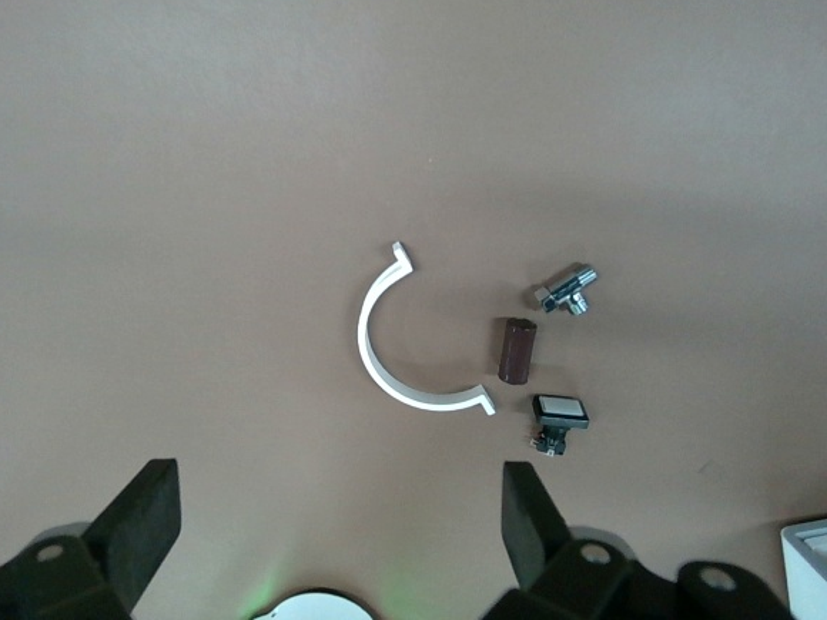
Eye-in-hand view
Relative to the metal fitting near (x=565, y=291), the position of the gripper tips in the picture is lower.
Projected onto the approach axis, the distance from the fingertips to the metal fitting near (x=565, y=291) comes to 36.3 cm.
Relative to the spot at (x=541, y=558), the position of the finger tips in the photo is higher.
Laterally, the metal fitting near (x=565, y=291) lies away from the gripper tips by 19.0 cm to the right.
